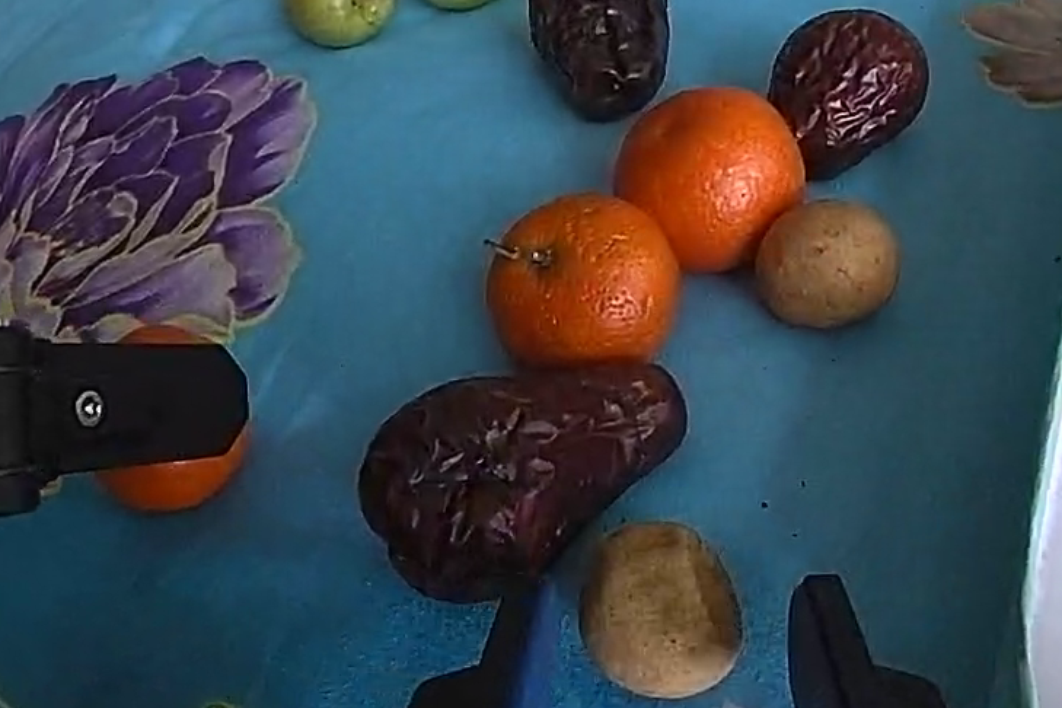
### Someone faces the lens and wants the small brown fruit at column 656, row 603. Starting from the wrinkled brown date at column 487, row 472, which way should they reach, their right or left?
left

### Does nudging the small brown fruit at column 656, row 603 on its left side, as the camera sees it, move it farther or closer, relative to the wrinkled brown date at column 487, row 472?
farther

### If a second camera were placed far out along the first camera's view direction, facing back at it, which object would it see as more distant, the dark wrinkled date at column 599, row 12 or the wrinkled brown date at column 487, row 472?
the wrinkled brown date

